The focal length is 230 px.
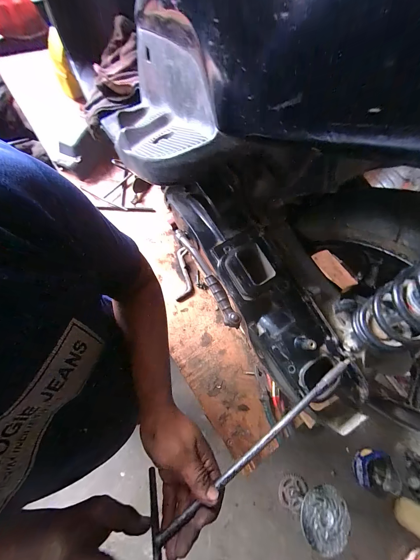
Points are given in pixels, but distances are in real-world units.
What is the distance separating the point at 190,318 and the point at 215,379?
0.168 metres

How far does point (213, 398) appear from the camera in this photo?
567 millimetres

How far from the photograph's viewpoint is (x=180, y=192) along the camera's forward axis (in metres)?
0.382

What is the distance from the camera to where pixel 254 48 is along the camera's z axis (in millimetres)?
137

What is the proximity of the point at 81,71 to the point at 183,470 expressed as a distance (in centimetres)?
84.9

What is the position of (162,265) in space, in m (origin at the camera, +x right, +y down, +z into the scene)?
(-0.141, -0.043, 0.678)

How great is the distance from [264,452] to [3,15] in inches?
72.56

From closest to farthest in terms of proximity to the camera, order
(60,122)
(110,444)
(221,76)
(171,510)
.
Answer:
(221,76) < (171,510) < (110,444) < (60,122)

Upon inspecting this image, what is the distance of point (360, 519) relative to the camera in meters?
1.161

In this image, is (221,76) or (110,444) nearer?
(221,76)

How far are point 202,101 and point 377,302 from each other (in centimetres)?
26.7

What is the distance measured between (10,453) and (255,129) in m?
0.342

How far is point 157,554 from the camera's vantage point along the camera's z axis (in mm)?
238

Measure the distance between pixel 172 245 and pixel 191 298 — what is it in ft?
0.580

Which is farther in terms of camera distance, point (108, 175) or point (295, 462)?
point (295, 462)

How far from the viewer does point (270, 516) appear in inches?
42.14

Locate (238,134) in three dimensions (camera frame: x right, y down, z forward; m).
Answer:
(0.024, -0.123, 0.194)

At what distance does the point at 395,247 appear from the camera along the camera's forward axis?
0.252 m

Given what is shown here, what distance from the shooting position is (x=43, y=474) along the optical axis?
12.33 inches

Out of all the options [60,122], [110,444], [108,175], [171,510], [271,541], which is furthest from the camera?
[271,541]

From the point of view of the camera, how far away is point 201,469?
0.264 m

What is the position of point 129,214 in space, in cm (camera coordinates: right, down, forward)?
(-24.9, -20.2, 70.8)

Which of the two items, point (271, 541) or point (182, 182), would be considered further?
point (271, 541)
